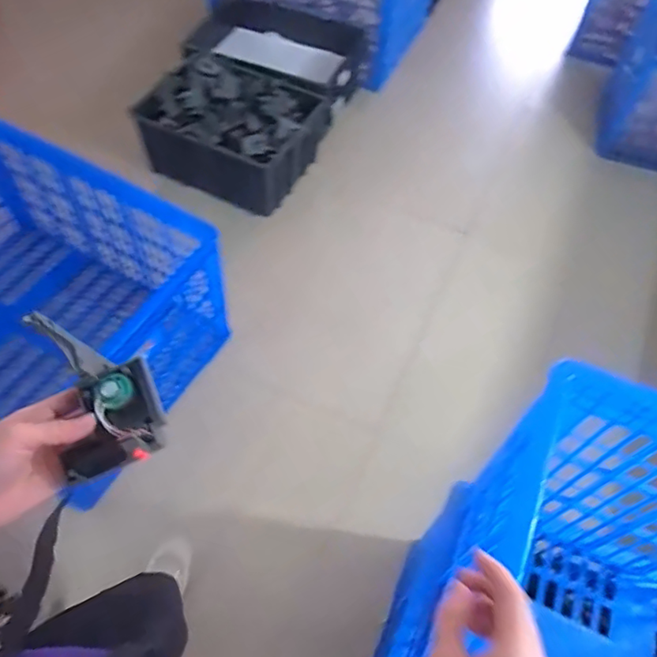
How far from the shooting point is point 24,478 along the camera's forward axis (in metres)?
0.393

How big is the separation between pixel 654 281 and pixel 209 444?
167.0 centimetres

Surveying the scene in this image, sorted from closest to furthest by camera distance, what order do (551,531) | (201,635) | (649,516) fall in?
(649,516)
(551,531)
(201,635)

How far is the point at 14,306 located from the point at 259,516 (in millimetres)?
1049

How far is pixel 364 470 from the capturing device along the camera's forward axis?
137.8cm

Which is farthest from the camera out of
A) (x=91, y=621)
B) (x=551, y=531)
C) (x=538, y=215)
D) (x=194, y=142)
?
(x=538, y=215)

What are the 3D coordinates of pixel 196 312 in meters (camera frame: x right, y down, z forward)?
(-0.352, -0.043, 1.428)

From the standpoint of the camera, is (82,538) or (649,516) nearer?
(649,516)

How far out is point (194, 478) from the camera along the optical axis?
4.466 ft

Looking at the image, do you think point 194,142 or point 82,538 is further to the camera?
point 194,142

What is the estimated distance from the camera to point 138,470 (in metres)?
1.375

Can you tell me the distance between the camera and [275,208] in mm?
1842

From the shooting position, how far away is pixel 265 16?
2.265 m

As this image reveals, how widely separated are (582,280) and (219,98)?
4.811 feet

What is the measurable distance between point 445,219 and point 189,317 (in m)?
1.118

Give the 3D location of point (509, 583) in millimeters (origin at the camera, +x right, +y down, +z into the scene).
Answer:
(115, 162, 340)

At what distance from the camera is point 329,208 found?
1.962m

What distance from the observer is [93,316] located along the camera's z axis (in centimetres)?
164.9

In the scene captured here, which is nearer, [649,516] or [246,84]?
[649,516]

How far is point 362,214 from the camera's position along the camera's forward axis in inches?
78.77

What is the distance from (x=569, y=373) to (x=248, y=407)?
1.047 m

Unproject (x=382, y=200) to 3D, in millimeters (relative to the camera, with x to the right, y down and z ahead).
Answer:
(207, -487, 2051)

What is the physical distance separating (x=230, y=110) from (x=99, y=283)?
2.270 feet
